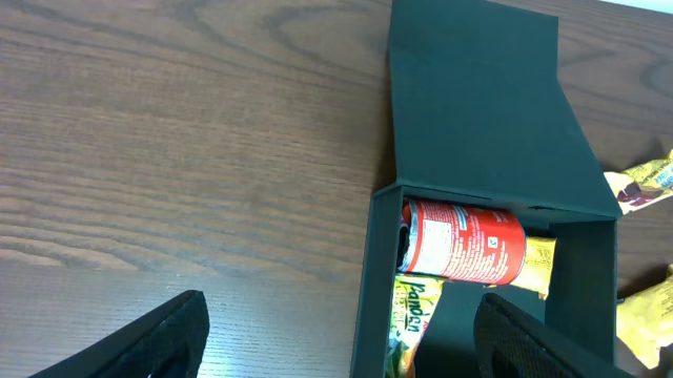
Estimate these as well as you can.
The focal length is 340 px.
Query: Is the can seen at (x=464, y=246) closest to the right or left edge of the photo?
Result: right
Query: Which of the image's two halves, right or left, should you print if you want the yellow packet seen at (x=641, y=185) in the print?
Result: right
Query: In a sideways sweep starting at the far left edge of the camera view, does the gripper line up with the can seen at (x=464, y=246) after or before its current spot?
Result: after
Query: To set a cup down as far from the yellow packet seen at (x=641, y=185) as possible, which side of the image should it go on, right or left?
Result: left
